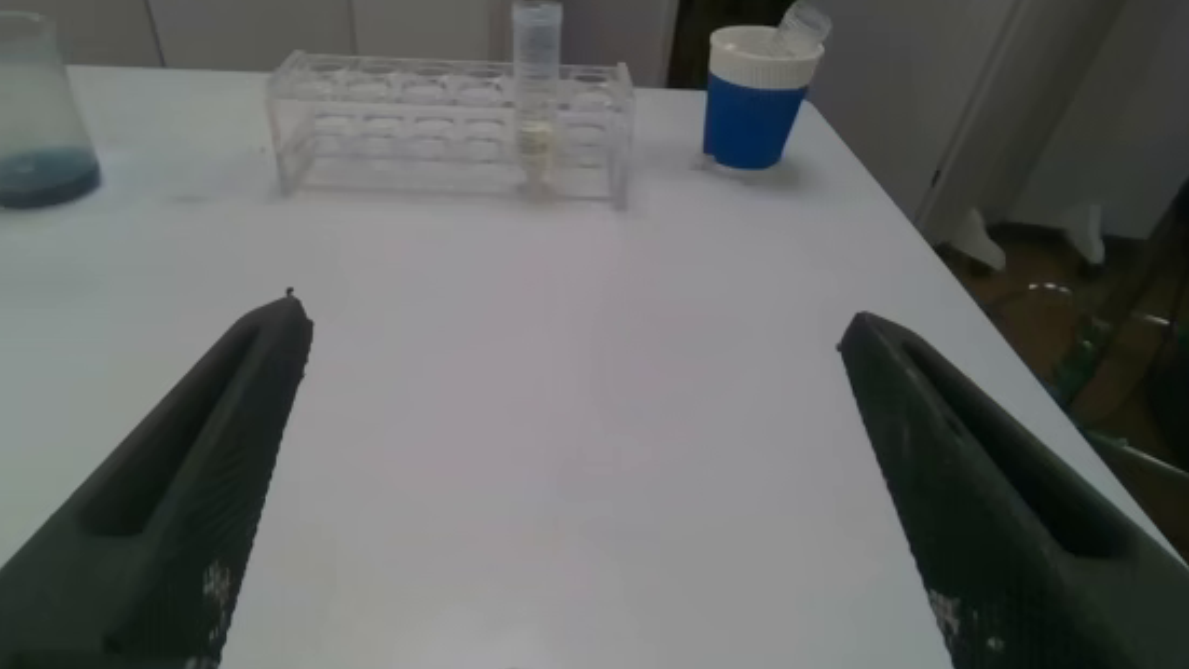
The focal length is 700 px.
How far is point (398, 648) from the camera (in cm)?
23.7
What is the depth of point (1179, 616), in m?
0.066
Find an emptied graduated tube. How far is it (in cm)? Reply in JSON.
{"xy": [534, 14], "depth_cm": 42.4}
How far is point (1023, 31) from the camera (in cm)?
133.7
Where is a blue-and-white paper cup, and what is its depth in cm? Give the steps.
Location: (760, 80)
Endpoints: (721, 162), (772, 29)
Size in pixels = sqrt((772 - 721)^2 + (162 - 29)^2) = 142 px
Actual size: about 9.8 cm
Depth = focal length * actual size / size in pixels = 700 * 9.8 / 142 = 48.3 cm
